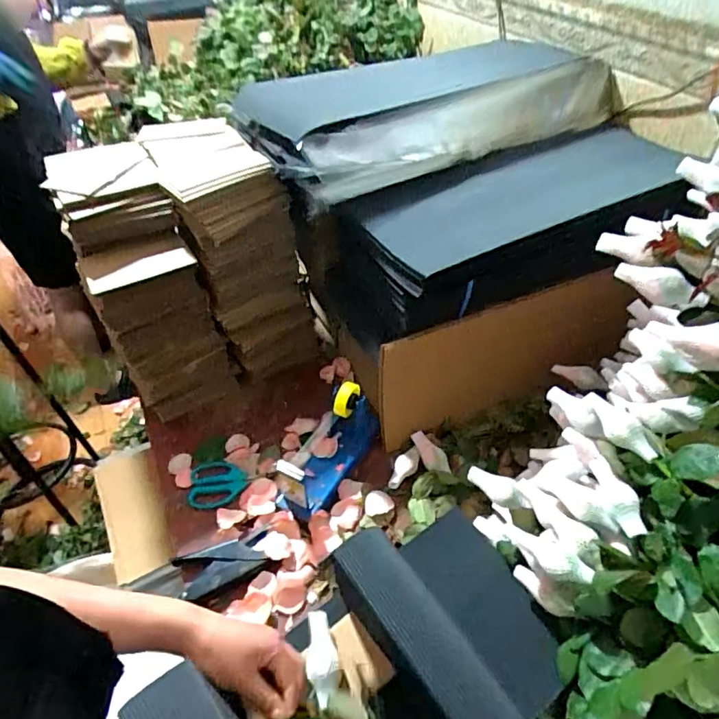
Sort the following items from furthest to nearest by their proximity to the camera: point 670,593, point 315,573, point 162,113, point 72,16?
1. point 72,16
2. point 162,113
3. point 315,573
4. point 670,593

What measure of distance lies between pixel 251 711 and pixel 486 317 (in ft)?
1.814

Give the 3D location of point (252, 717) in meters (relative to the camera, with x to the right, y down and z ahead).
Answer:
(-0.101, 0.338, 0.482)

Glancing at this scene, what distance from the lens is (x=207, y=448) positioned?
0.837m

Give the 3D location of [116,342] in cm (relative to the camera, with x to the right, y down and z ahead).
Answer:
(-35.5, -2.6, 74.8)

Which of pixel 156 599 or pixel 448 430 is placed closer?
pixel 156 599

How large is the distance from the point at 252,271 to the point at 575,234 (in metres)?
0.469

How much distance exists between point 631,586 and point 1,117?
1618 mm

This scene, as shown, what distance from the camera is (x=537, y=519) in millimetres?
583

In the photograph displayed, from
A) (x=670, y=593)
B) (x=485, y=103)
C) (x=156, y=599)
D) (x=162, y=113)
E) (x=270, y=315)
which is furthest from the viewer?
(x=162, y=113)

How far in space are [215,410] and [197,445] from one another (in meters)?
0.064

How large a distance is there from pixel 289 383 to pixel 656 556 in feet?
2.002

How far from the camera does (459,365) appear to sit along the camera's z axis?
2.547 ft

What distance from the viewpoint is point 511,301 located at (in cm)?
74.2

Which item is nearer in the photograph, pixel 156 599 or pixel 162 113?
pixel 156 599

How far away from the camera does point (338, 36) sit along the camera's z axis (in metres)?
1.180

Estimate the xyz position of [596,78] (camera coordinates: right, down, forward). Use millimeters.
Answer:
(393, -465, 845)

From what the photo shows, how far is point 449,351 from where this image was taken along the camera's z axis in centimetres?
75.3

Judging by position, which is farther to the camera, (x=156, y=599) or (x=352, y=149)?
(x=352, y=149)

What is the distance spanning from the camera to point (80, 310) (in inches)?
66.94

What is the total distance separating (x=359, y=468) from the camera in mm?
772

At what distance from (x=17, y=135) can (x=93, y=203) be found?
2.821 feet

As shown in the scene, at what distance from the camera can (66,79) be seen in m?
1.548
